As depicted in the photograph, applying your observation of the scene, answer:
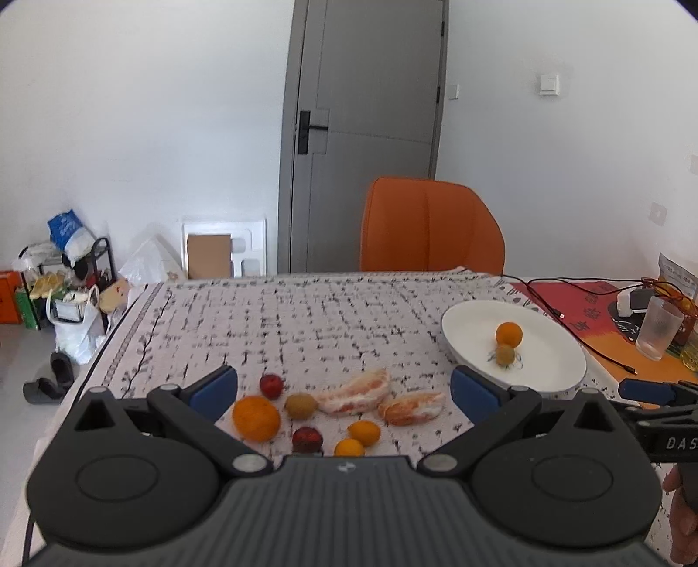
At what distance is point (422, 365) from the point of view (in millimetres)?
366

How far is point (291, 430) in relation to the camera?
27.1 cm

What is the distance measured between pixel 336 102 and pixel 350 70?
7.91 inches

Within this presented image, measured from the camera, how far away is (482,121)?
50.98 inches

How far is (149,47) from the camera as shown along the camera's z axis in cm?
109.1

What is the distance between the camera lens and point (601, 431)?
0.194 feet

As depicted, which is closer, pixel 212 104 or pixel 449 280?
pixel 449 280

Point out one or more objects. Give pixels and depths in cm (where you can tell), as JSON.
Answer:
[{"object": "brownish-green round fruit", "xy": [505, 354], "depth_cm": 36.0}, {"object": "frosted cup", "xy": [658, 327]}]

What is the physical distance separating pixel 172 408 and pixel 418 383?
29.9cm

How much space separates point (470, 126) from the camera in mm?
1387

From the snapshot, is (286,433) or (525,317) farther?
(525,317)

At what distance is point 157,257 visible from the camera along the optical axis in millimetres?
1419

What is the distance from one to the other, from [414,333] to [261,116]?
1.48 m

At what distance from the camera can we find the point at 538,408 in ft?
0.26

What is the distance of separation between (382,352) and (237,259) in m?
1.49

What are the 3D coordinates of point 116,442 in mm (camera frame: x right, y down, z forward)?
(-52, 34, 54)

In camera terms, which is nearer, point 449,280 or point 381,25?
point 449,280

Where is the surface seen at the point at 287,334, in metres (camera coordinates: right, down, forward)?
(-0.075, 0.055, 0.403)
